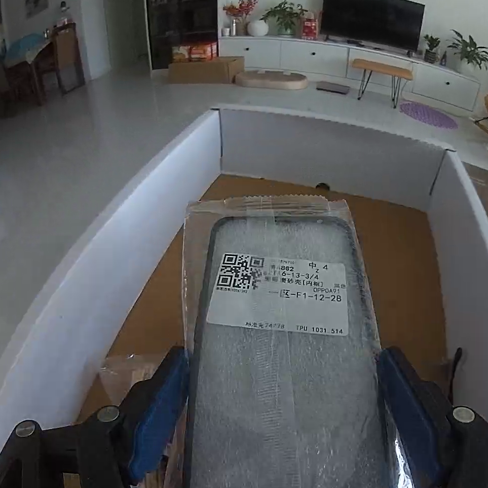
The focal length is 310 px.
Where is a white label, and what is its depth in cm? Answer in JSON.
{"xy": [278, 295], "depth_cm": 12.4}
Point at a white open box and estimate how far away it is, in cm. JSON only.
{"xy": [468, 273], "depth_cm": 23.3}
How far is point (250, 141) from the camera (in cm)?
36.7
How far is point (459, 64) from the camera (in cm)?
193.9
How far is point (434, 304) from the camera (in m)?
0.285
